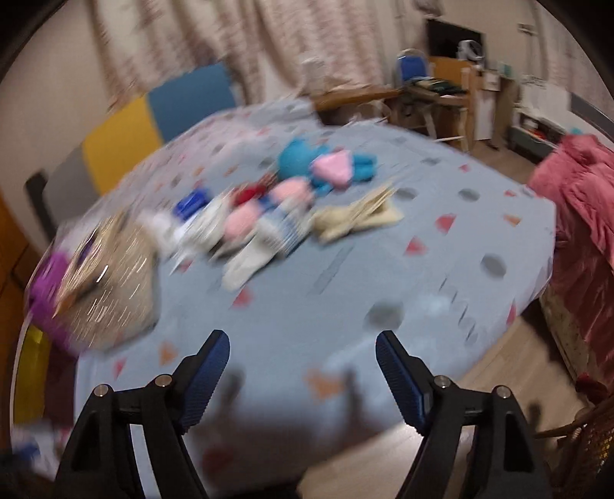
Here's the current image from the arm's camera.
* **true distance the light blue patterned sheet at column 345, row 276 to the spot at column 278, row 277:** 70 millimetres
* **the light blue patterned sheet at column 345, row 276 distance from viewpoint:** 230 millimetres
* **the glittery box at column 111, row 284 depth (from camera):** 179 millimetres
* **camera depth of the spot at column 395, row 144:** 425 millimetres
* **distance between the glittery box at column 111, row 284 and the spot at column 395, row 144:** 539 millimetres
